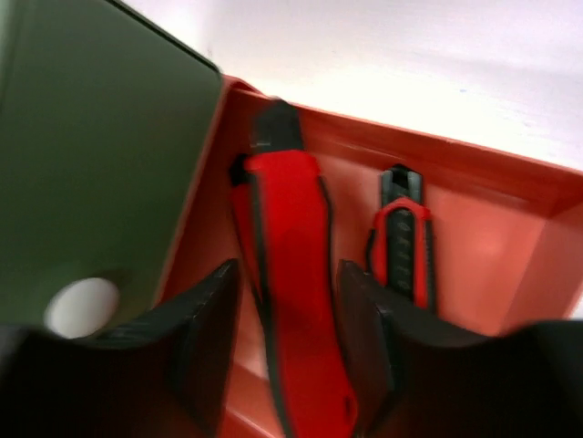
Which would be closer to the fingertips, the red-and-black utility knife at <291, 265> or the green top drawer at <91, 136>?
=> The red-and-black utility knife
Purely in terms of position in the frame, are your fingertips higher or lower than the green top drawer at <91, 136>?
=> Lower
